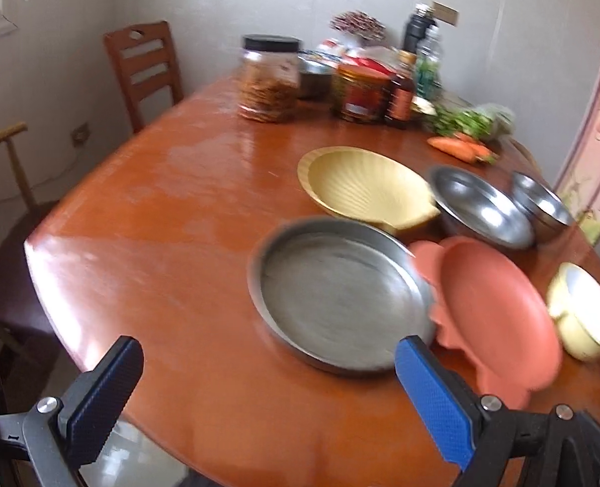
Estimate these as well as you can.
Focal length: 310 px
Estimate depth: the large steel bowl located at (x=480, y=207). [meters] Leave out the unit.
0.353

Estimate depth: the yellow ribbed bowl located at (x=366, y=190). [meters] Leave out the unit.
0.344

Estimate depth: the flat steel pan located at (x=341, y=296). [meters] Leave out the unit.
0.229

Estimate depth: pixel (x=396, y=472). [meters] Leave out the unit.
0.139

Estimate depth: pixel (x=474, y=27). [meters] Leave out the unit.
0.911

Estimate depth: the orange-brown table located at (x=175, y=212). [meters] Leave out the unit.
0.276

